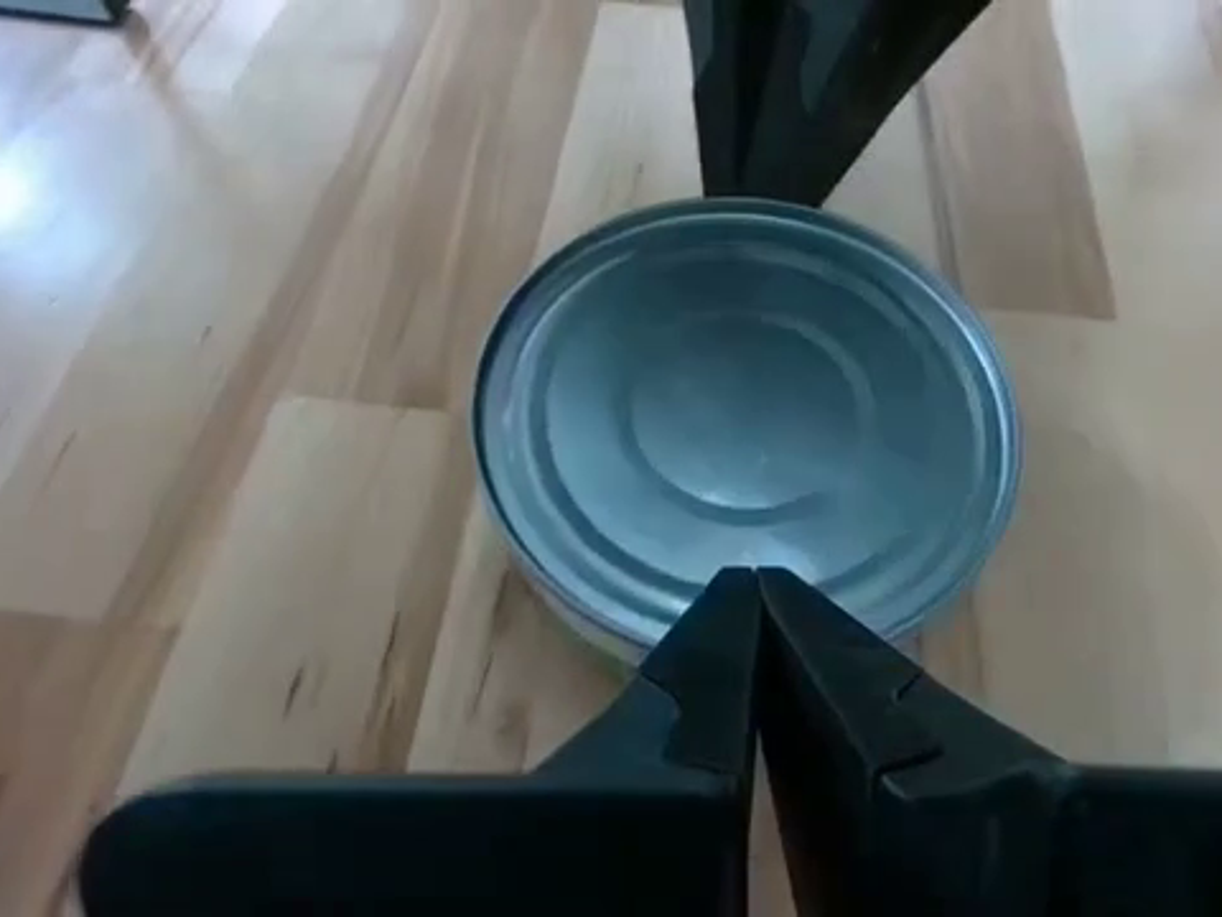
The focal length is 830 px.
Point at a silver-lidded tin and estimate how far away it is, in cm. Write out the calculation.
Pixel: (744, 411)
Opposite edges: (478, 443), (1011, 402)
Size in pixels = √((1011 − 478)² + (443 − 402)²) = 535 px
True size ≈ 8.3 cm
Distance from the camera = focal length × true size ÷ size in pixels = 830 × 8.3 ÷ 535 = 12.9 cm
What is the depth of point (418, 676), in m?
0.139
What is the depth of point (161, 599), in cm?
14.4
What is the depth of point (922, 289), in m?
0.137
